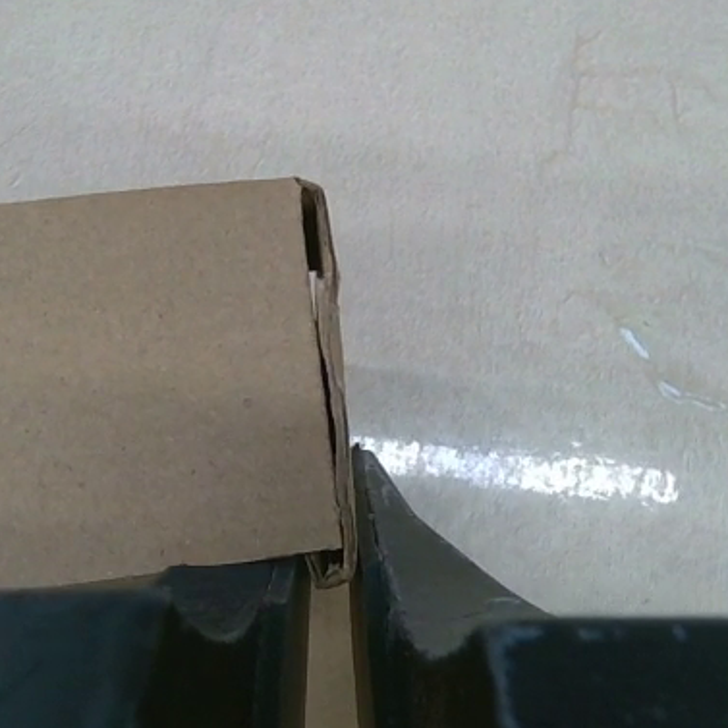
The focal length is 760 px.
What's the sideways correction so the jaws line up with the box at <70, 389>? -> About 3 cm to the left, I think.
